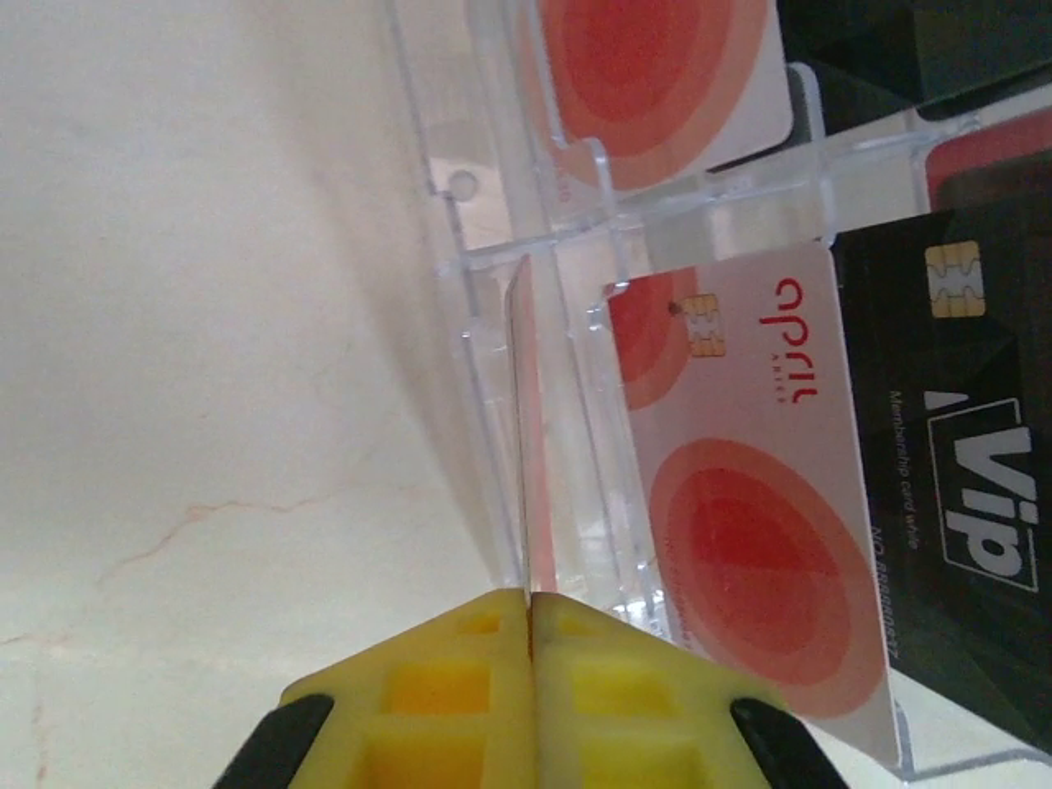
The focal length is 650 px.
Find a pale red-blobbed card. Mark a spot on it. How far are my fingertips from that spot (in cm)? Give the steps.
Where the fingertips would meet: at (532, 625), depth ≈ 9.4 cm
Pale red-blobbed card: at (732, 357), depth ≈ 11.3 cm
Forward = object depth - fingertip depth = 11.3 - 9.4 = 1.9 cm
Right of the fingertips ≈ 3.5 cm
Down from the fingertips ≈ -4.0 cm
Total distance = √(forward² + right² + down²) = √(1.9² + 3.5² + (-4.0)²) = 5.6 cm
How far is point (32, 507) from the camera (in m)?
0.15
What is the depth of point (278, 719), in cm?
6.1
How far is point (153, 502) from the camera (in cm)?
15.3
